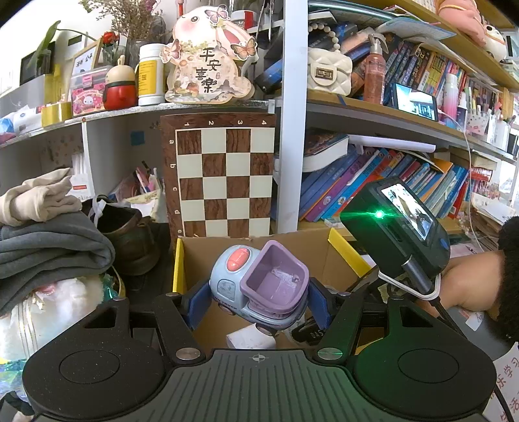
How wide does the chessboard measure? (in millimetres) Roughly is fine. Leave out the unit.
143

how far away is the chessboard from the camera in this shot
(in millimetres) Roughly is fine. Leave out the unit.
310

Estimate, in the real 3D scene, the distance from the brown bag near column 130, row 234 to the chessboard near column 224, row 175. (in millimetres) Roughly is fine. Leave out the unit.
162

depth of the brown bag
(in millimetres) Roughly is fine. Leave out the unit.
315

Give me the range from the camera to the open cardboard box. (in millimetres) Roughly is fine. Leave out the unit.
341

